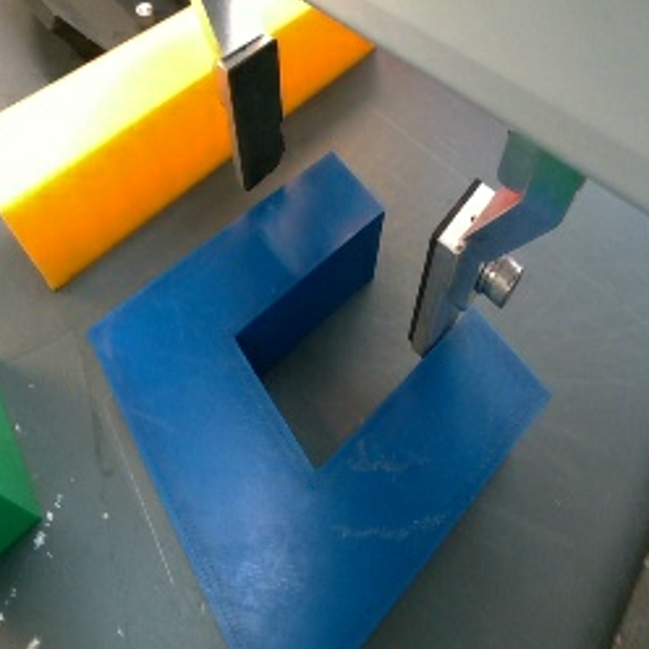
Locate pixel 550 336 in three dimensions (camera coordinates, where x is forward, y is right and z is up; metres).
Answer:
(0.164, 0.090, -0.004)

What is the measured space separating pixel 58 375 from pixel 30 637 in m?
0.065

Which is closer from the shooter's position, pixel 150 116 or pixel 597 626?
pixel 597 626

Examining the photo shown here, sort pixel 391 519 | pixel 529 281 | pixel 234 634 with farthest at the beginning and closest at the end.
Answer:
1. pixel 529 281
2. pixel 391 519
3. pixel 234 634

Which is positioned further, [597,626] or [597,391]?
[597,391]

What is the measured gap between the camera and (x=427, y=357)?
142 mm

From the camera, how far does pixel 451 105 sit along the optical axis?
0.221 meters

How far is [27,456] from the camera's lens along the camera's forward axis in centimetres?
13.7

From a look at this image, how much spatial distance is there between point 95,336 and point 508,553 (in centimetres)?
14.6

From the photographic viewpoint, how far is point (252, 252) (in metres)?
0.156

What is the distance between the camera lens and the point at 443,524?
4.73 inches

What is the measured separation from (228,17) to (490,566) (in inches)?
6.57

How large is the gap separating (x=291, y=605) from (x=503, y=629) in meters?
0.065

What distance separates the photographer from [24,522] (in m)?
0.124

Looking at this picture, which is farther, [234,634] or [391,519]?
[391,519]

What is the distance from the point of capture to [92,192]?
6.11 inches

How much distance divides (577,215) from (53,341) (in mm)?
230

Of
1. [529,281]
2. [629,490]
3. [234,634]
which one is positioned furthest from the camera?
[529,281]

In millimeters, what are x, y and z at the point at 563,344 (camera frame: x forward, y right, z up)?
(163, 95, -6)

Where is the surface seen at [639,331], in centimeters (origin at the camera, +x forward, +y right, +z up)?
(16.7, 12.7, -0.2)

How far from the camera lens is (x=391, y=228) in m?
0.184

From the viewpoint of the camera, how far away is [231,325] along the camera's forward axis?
0.143 meters

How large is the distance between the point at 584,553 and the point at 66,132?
0.211 m
